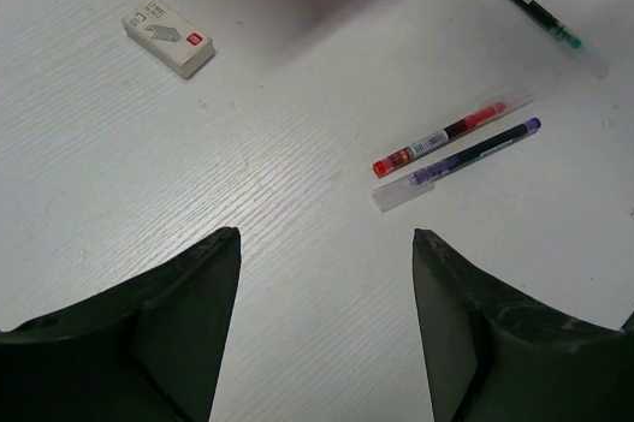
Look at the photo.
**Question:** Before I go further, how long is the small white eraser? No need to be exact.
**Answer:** 6 cm

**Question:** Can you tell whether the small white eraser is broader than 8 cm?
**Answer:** no

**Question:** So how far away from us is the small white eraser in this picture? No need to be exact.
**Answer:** 32 cm

